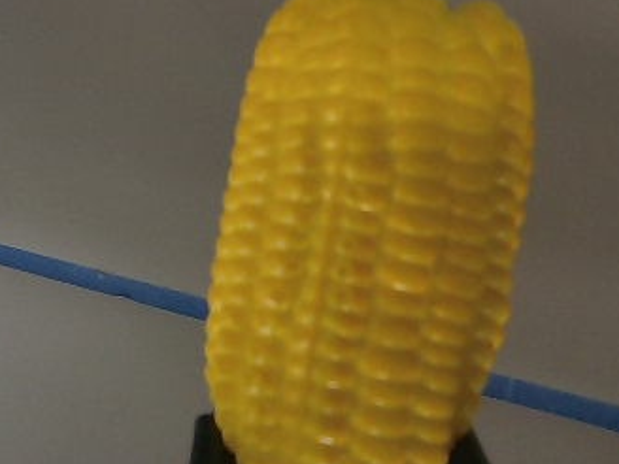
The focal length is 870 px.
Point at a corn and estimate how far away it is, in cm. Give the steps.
Position in the image: (382, 161)
Opposite edges: (211, 276), (504, 321)
Size in pixels = √((504 − 211)² + (321 − 276)²) = 296 px
True size ≈ 4.7 cm
Distance = focal length × true size ÷ size in pixels = 870 × 4.7 ÷ 296 = 13.8 cm
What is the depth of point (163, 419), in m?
0.397
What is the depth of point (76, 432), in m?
0.408
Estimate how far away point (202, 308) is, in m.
0.400
